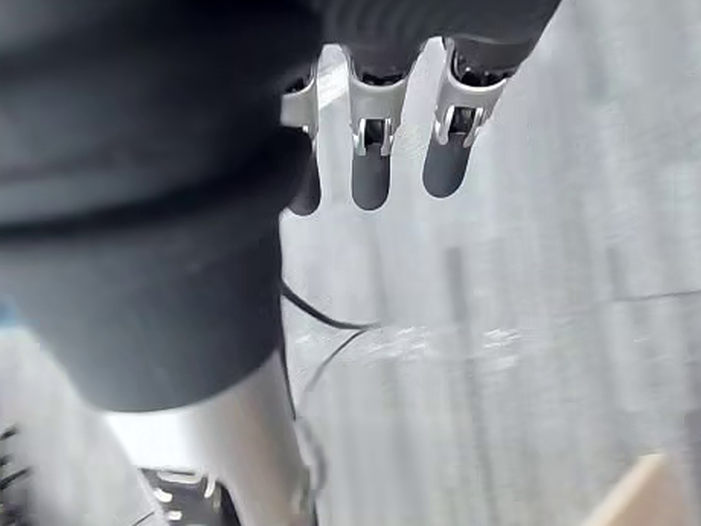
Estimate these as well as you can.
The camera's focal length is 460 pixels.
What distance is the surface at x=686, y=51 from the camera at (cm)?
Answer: 57.4 cm.
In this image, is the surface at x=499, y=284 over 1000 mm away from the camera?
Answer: No.
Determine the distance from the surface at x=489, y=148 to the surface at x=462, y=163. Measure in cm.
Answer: 57.7 cm.
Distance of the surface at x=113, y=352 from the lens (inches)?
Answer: 2.5 in.
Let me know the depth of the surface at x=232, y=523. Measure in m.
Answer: 0.087 m.
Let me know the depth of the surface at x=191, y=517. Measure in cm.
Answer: 8.6 cm.
